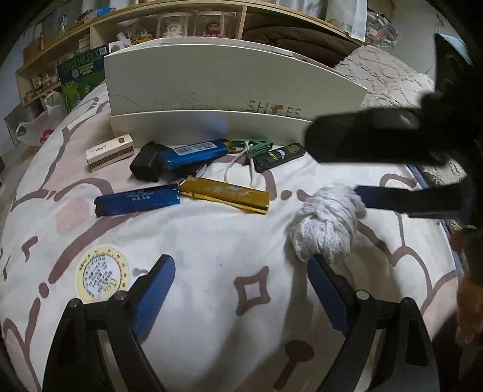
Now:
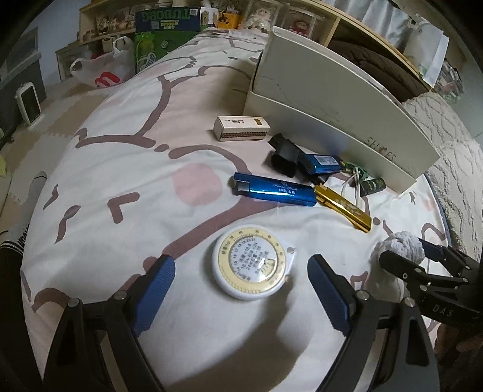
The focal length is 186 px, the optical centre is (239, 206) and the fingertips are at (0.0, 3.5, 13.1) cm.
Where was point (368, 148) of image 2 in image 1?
[254, 114]
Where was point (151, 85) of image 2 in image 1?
[56, 139]
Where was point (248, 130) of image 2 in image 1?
[111, 152]
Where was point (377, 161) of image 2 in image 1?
[277, 125]
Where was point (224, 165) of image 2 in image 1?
[92, 193]
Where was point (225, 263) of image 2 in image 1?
[80, 278]
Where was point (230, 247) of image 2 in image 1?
[85, 265]
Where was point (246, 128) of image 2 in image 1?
[108, 151]
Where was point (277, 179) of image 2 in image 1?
[134, 190]
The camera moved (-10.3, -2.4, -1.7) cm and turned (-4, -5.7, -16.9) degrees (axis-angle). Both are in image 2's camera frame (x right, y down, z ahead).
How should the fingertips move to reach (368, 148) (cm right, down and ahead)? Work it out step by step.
Same point in image 1: (254, 114)
Lens distortion: too large to triangulate
Estimated depth ≈ 18.8 cm
Right of the camera ≈ 16.5 cm
Down from the camera ≈ -7.5 cm
From the fingertips = (right, down, depth) − fingertips = (16.5, -7.5, 18.8) − (0.0, 3.5, 13.1) = (16.5, -11.0, 5.7) cm
Between the fingers? no
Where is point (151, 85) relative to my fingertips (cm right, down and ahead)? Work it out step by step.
Same point in image 1: (56, 139)
Lens distortion: too large to triangulate
Estimated depth ≈ 20.1 cm
Right of the camera ≈ -12.7 cm
Down from the camera ≈ -17.3 cm
From the fingertips = (right, down, depth) − fingertips = (-12.7, -17.3, 20.1) − (0.0, 3.5, 13.1) = (-12.7, -20.8, 7.0) cm
Between the fingers? no
